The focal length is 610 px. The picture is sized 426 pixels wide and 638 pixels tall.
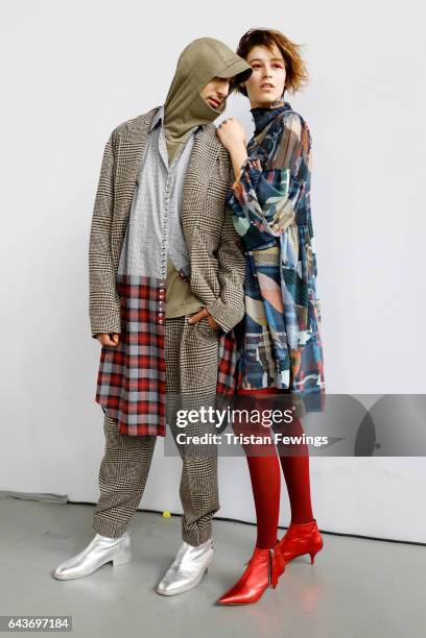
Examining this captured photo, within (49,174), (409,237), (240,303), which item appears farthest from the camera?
(49,174)

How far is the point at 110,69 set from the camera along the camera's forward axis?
224 cm

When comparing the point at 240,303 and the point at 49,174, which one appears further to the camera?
the point at 49,174

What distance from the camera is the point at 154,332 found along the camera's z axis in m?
1.63

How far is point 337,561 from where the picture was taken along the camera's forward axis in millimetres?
1819

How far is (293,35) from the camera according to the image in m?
1.99

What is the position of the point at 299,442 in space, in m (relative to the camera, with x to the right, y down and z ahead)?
(0.24, 0.35, 1.74)

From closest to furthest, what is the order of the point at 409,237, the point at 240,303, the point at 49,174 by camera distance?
1. the point at 240,303
2. the point at 409,237
3. the point at 49,174

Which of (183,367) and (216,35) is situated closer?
(183,367)

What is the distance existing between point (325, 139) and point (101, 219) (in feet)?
2.61

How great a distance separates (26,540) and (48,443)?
0.50 metres

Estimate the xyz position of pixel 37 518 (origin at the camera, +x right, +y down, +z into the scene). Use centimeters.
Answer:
(-62, 71, 216)

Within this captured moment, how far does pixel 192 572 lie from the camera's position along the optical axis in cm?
164

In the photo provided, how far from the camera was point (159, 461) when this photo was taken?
7.43 ft

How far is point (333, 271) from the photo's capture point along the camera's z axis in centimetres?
200

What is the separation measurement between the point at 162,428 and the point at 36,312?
985 millimetres

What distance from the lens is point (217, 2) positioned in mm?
2082

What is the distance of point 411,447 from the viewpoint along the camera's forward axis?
6.40 ft

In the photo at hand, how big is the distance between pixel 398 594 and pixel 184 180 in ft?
4.01

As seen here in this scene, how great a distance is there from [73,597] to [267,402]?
70cm

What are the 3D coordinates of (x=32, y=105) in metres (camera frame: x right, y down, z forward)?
(-0.69, -0.82, 2.35)

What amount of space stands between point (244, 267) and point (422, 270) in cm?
63
